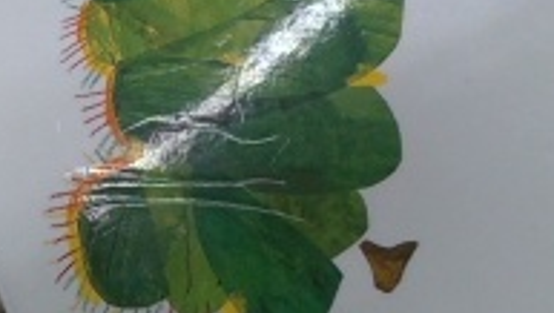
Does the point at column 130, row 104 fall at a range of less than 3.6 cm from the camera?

no

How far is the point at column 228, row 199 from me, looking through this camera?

7.7 cm

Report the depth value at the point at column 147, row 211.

7.7 cm

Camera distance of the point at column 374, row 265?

7.2 cm

